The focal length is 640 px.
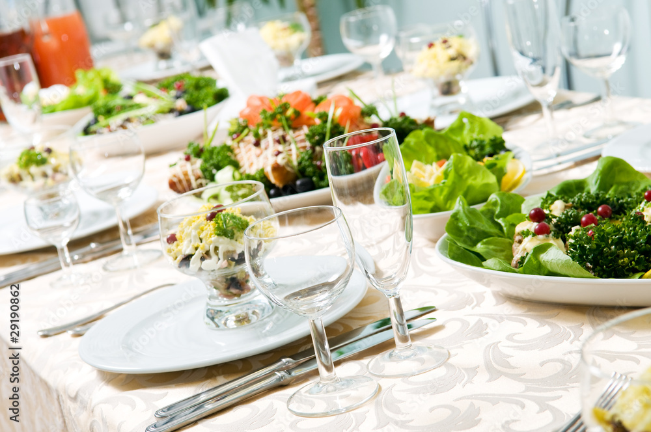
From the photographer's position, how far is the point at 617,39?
3.91ft

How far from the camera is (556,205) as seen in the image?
77 cm

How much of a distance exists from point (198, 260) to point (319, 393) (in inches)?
10.5

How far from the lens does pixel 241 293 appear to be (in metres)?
0.83

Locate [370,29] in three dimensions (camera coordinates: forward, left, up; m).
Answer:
(1.86, -0.13, 0.54)

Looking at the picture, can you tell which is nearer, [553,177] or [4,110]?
[553,177]

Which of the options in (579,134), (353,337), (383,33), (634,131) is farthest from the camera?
(383,33)

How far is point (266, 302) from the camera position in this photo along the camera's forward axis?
0.84 metres

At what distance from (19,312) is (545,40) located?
998 millimetres

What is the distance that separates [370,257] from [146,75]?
296cm

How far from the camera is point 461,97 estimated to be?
1.54m

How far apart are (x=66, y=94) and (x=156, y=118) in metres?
0.80

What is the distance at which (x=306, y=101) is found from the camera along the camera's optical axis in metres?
1.39

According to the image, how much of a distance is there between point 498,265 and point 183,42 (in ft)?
8.34

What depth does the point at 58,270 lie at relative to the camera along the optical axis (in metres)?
1.20

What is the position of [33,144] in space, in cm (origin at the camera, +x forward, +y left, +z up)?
(156, 71, 17)

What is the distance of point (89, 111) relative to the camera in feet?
8.16

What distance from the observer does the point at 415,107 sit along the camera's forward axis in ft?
5.66

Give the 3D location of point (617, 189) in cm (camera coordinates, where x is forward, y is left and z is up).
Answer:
(83, -38, 3)

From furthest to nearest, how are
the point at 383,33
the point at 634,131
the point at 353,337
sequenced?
the point at 383,33 > the point at 634,131 > the point at 353,337

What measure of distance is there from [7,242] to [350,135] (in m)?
0.99

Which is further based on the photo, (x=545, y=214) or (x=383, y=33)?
(x=383, y=33)

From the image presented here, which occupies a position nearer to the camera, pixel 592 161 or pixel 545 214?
pixel 545 214
